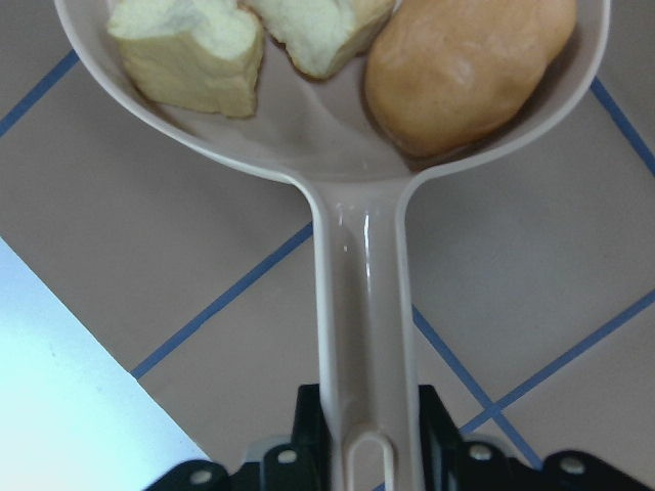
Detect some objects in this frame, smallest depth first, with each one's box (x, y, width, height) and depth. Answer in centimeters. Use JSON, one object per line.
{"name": "bread chunk", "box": [107, 0, 157, 118], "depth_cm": 21.0}
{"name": "bread chunk", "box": [364, 0, 212, 158], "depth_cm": 21.2}
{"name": "bread chunk", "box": [244, 0, 151, 79], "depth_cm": 22.5}

